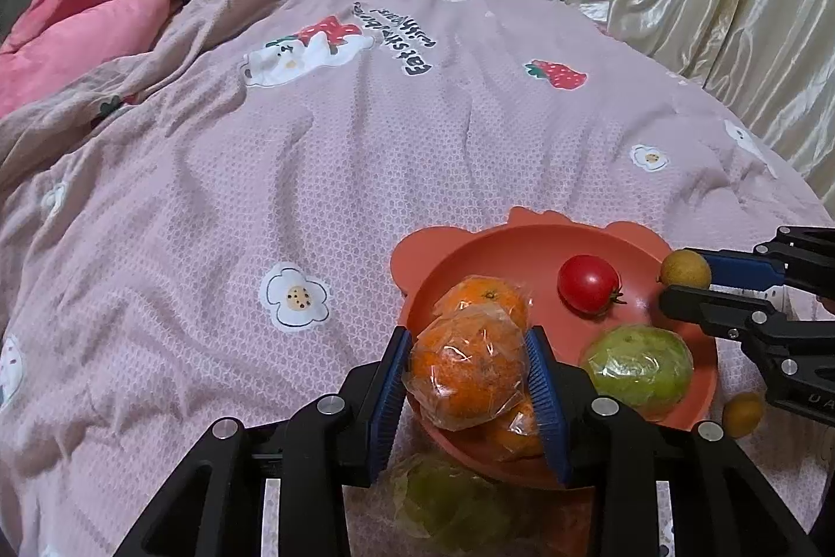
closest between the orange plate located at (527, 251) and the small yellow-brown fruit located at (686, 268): small yellow-brown fruit
